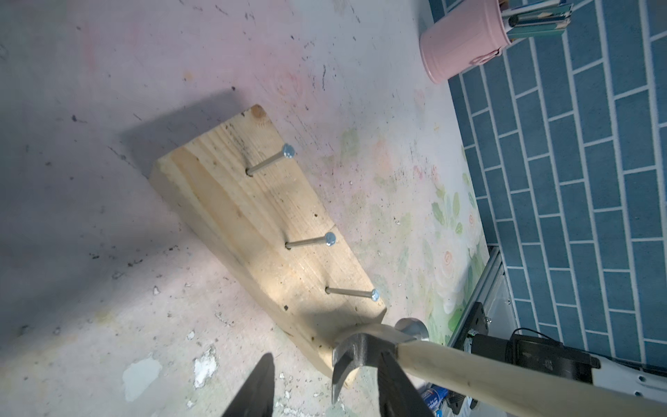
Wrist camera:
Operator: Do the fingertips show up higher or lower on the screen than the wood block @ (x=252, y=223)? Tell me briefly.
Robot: The fingertips are lower in the image.
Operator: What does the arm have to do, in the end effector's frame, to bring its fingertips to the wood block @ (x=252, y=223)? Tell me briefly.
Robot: Shift 1.8 inches left, 0.8 inches up and 2.8 inches forward.
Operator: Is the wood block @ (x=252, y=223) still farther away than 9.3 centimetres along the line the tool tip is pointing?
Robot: no
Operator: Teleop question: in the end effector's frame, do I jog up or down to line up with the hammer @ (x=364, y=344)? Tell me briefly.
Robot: Move down.
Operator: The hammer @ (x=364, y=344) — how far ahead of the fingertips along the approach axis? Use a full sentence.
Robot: Along where the gripper points, the separation between its tips and the hammer @ (x=364, y=344) is 2.0 inches.
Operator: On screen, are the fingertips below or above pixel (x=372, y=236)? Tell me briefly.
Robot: The fingertips appear below pixel (x=372, y=236) in the picture.
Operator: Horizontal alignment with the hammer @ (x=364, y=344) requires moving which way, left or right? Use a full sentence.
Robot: To reach the hammer @ (x=364, y=344), the hand has to go right.
